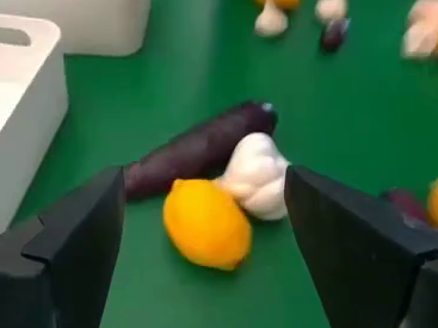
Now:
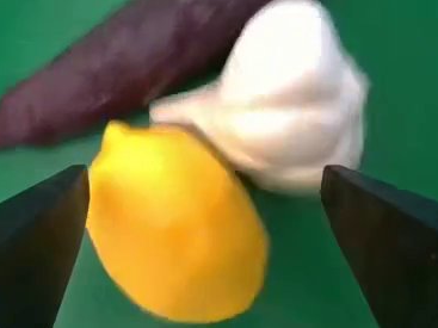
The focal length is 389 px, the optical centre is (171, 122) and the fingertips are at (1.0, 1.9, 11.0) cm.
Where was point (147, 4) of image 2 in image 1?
[192, 133]
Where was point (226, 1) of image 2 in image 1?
[228, 133]
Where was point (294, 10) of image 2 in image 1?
[259, 136]
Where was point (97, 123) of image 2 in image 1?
[168, 184]
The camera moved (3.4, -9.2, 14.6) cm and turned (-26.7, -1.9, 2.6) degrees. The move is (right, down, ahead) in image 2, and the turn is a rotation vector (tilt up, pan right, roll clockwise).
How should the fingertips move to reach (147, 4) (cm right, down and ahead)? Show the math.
In image 1: (192, 133)
Lens distortion: small
Corrected for the turn = (192, 133) rotated by (26.7, 1.9, -2.6) degrees = (204, -62)
Shift in y = -62 - 4 = -66 px
Pixels from centre = -62 - 122 = -184 px
Depth = (focal length × move down - pixels from centre × move ahead) / shift = (389 × (-9.2) - (-184) × 14.6) / (-66) = (-3578.8 - (-2686.4)) / (-66) = -892.4 / (-66) = 13.5 cm
Right of the camera = (x - centre x) × depth / focal length = (147 - 171) × 13.5 / 389 = -0.8 cm
Down from the camera = (y - centre y) × depth / focal length = (4 - 122) × 13.5 / 389 = -4.1 cm
From the fingertips = (right, down, depth) - fingertips = (-0.8, -4.1, 13.5) - (1.0, 1.9, 11.0) = (-1.8, -6.0, 2.5) cm
If I closed now, would that point be between the fingertips? no
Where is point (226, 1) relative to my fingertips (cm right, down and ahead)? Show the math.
In image 1: (228, 133)
Lens distortion: small
Corrected for the turn = (228, 133) rotated by (26.7, 1.9, -2.6) degrees = (244, -64)
Shift in y = -64 - 1 = -65 px
Pixels from centre = -64 - 122 = -186 px
Depth = (focal length × move down - pixels from centre × move ahead) / shift = (389 × (-9.2) - (-186) × 14.6) / (-65) = (-3578.8 - (-2715.6)) / (-65) = -863.2 / (-65) = 13.3 cm
Right of the camera = (x - centre x) × depth / focal length = (226 - 171) × 13.3 / 389 = 1.9 cm
Down from the camera = (y - centre y) × depth / focal length = (1 - 122) × 13.3 / 389 = -4.1 cm
From the fingertips = (right, down, depth) - fingertips = (1.9, -4.1, 13.3) - (1.0, 1.9, 11.0) = (0.9, -6.0, 2.3) cm
If I closed now, would that point be between the fingertips? no
